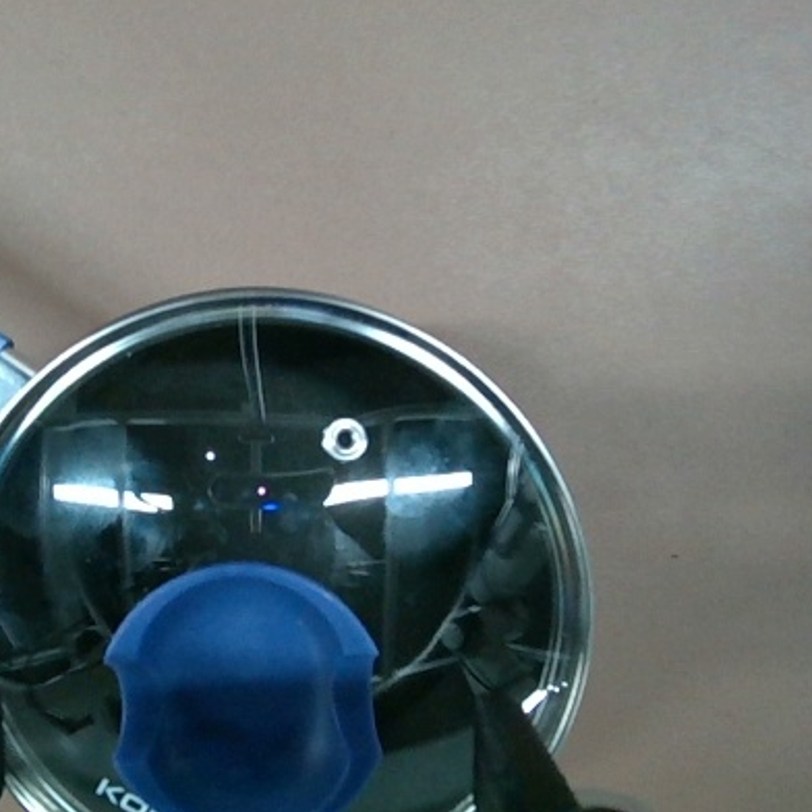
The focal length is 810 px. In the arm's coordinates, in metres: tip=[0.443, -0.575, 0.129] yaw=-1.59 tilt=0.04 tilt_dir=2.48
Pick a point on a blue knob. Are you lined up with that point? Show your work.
Blue knob: pixel (249, 742)
Going straight down, the gripper lands at: (243, 717)
Offset right in the picture ~ 0.001 m
Offset up in the picture ~ -0.006 m
Picture right, in the arm's axes = (cos(yaw), sin(yaw)) = (cos(-1.59), sin(-1.59)) = (-0.019, -1.000)
Picture up, in the arm's axes = (-sin(yaw), cos(yaw)) = (1.000, -0.019)
Move = offset right * picture right + offset up * picture up = 0.001 * (-0.019, -1.000) + (-0.006) * (1.000, -0.019) = (-0.006, -0.001) m
Goal = tip + move = (0.443, -0.575) + (-0.006, -0.001) = (0.437, -0.576) m
Length of the move = sqrt((-0.006)**2 + (-0.001)**2) = 0.006 m
Lined up (within 0.02 m)? 0.006 < 0.02, so yes
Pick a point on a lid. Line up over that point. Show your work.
Lid: pixel (295, 438)
Going straight down, the gripper lands at: (243, 717)
Offset right in the picture ~ 0.012 m
Offset up in the picture ~ 0.056 m
Picture right, in the arm's axes = (cos(yaw), sin(yaw)) = (cos(-1.59), sin(-1.59)) = (-0.019, -1.000)
Picture up, in the arm's axes = (-sin(yaw), cos(yaw)) = (1.000, -0.019)
Move = offset right * picture right + offset up * picture up = 0.012 * (-0.019, -1.000) + 0.056 * (1.000, -0.019) = (0.056, -0.013) m
Goal = tip + move = (0.443, -0.575) + (0.056, -0.013) = (0.499, -0.588) m
Length of the move = sqrt(0.056**2 + (-0.013)**2) = 0.057 m
Lined up before the move (within 0.02 m)? 0.057 >= 0.02, so no
